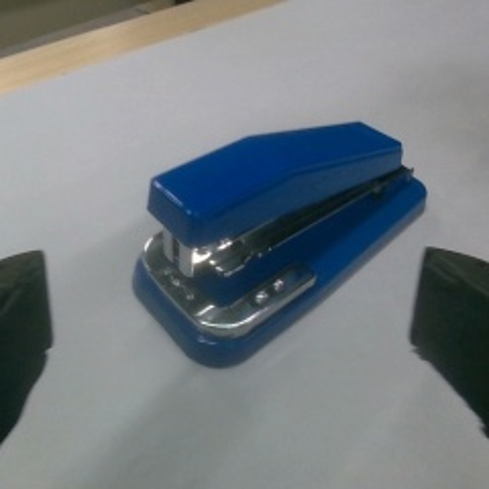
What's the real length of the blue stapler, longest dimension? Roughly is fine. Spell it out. One hundred sixteen millimetres
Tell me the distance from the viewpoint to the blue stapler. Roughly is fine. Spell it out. One hundred forty-five millimetres
